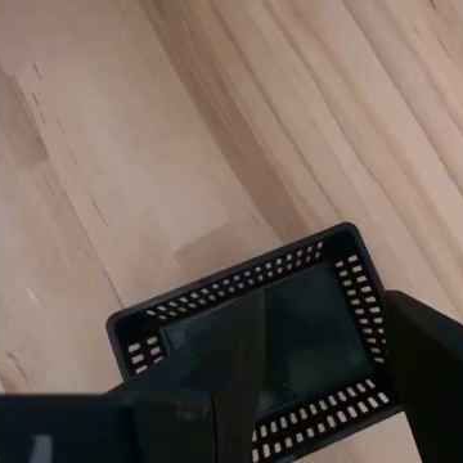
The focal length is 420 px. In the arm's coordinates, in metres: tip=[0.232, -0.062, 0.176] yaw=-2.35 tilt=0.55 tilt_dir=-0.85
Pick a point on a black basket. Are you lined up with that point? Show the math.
Black basket: at (317, 270)
Going straight down, the gripper lands at: (293, 311)
Error right in the picture ~ 0.016 m
Error up in the picture ~ 0.029 m
Picture right, in the arm's axes = (cos(yaw), sin(yaw)) = (cos(-2.35), sin(-2.35)) = (-0.703, -0.711)
Picture up, in the arm's axes = (-sin(yaw), cos(yaw)) = (0.711, -0.703)
Move = error right * picture right + error up * picture up = 0.016 * (-0.703, -0.711) + 0.029 * (0.711, -0.703) = (0.009, -0.032) m
Target = tip + move = (0.232, -0.062) + (0.009, -0.032) = (0.241, -0.094) m
Length of the move = sqrt(0.009**2 + (-0.032)**2) = 0.033 m
Lined up (within 0.02 m)? 0.033 >= 0.02, so no
